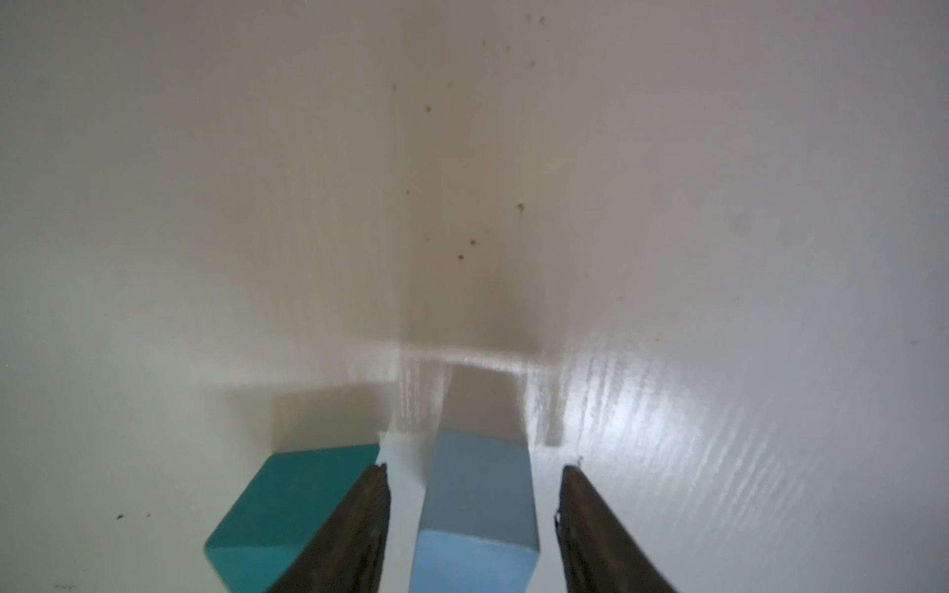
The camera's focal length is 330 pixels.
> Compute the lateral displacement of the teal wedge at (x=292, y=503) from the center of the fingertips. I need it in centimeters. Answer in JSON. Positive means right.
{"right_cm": -5.2}
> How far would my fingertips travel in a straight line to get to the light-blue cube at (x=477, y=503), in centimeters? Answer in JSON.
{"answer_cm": 1.3}
